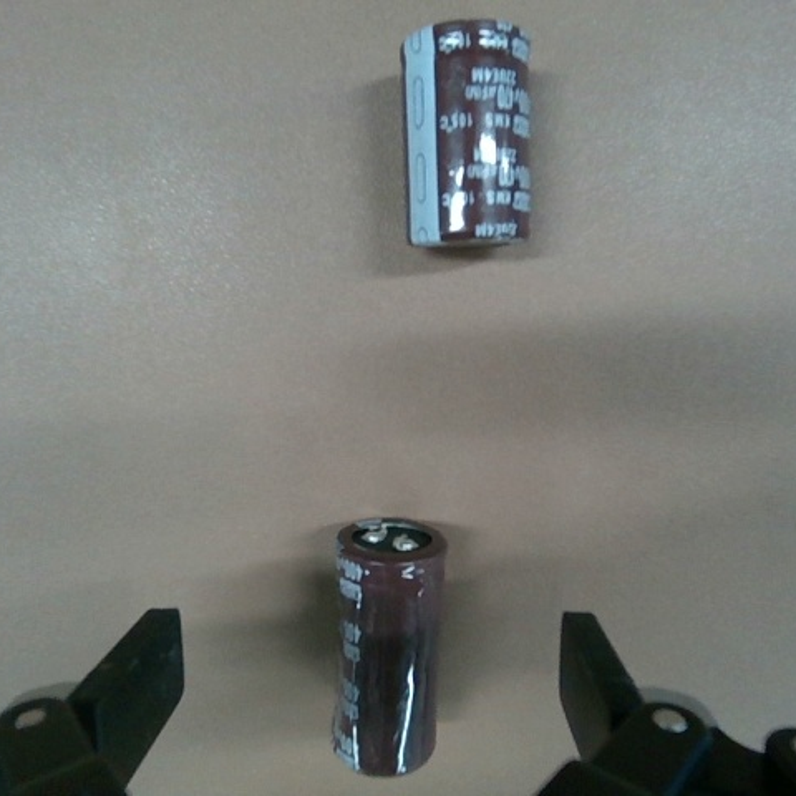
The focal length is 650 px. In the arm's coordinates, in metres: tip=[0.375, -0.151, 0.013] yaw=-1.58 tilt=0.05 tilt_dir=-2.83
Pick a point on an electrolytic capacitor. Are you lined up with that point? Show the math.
Electrolytic capacitor: at (387, 647)
Spot straight below the gripper: (371, 648)
Offset right in the image ≈ 0.005 m
Offset up in the image ≈ 0.001 m
Image right, in the arm's axes = (cos(yaw), sin(yaw)) = (cos(-1.58), sin(-1.58)) = (-0.009, -1.000)
Image up, in the arm's axes = (-sin(yaw), cos(yaw)) = (1.000, -0.009)
Move = offset right * image right + offset up * image up = 0.005 * (-0.009, -1.000) + 0.001 * (1.000, -0.009) = (0.001, -0.005) m
New position = tip + move = (0.375, -0.151) + (0.001, -0.005) = (0.376, -0.156) m
Distance to move = sqrt(0.001^2 + (-0.005)^2) = 0.005 m
Lined up (within 0.02 m)? 0.005 < 0.02, so yes
